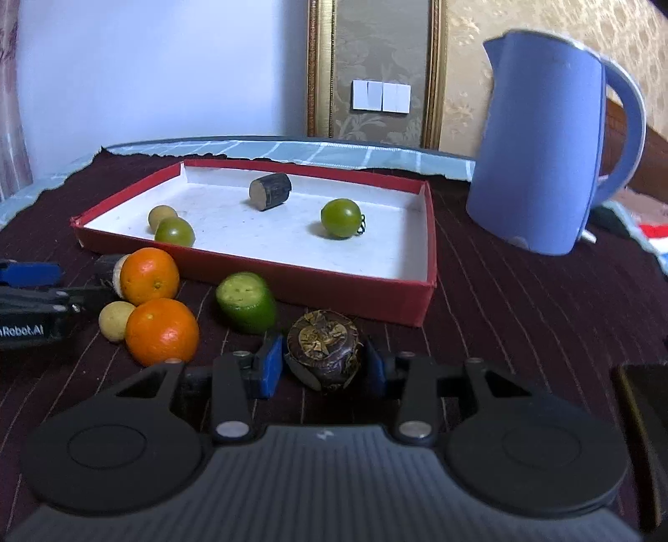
Please report the distance between the lens and the dark maroon striped cloth at (x=521, y=300).
Answer:
about 8.0 in
Can the camera see the tall blue plastic kettle right now? True or false?
Answer:
true
What's the distance from my viewpoint to pixel (x=447, y=23)?
Answer:
about 26.1 in
